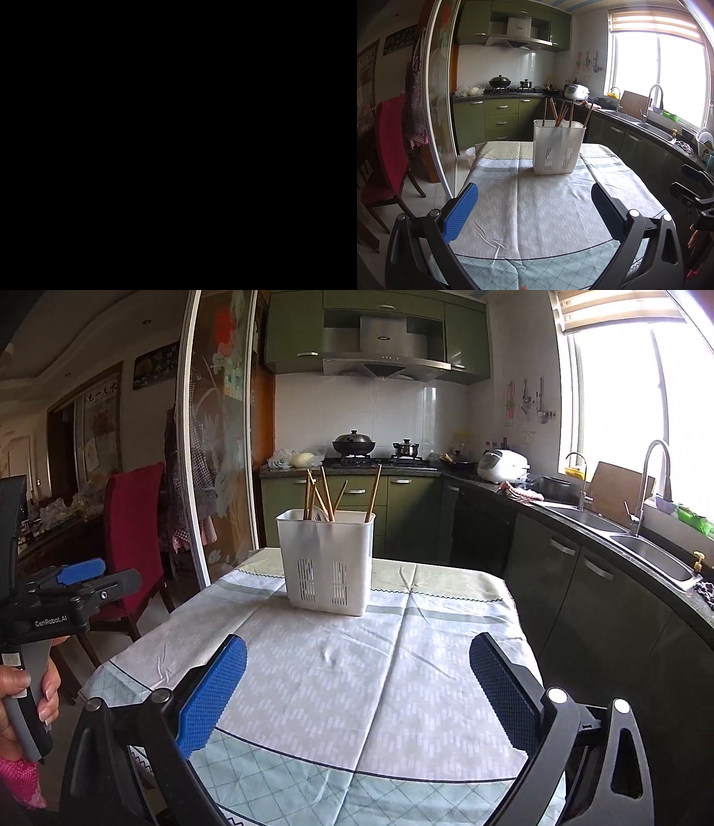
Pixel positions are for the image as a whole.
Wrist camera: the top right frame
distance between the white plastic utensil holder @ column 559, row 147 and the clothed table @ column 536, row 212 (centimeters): 18.3
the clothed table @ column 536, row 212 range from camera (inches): 11.4
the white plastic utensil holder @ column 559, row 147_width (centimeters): 13.8
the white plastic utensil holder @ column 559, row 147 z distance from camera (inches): 14.8
